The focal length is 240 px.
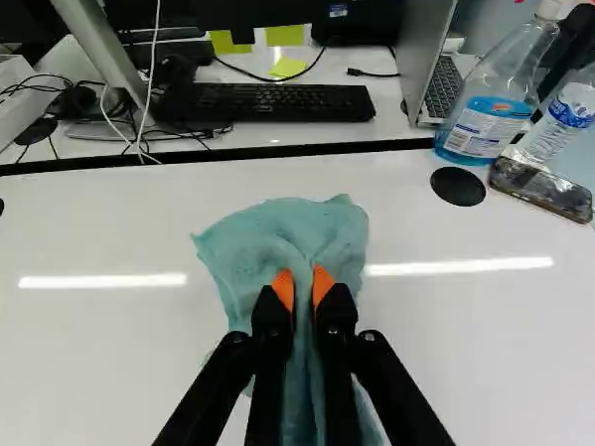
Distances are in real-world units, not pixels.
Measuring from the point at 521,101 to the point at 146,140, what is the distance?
0.635 meters

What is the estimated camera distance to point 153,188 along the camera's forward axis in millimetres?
415

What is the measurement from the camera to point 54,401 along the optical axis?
23.6cm

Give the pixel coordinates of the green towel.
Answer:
[281, 232]

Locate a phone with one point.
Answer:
(540, 187)

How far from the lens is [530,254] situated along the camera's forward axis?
33.4 centimetres

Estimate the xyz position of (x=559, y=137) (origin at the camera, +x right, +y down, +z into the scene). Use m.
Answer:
(0.417, -0.136, 0.364)

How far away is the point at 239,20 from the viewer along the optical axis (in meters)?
0.416

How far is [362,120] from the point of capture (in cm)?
49.5

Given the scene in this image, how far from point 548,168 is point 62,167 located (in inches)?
35.47

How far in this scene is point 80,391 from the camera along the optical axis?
0.245m

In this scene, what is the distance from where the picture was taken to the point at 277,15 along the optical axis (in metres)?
0.417

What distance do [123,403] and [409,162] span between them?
53.9 cm

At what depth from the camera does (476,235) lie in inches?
13.93

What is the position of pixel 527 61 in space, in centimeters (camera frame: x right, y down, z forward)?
(31.1, -21.9, 31.4)

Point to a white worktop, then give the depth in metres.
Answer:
(104, 358), 0.266 metres

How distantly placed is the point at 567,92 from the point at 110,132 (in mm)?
780

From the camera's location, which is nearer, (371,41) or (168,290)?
(168,290)

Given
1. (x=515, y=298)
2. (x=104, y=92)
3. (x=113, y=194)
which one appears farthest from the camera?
(x=104, y=92)

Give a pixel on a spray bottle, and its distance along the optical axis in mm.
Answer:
(506, 70), 327 mm
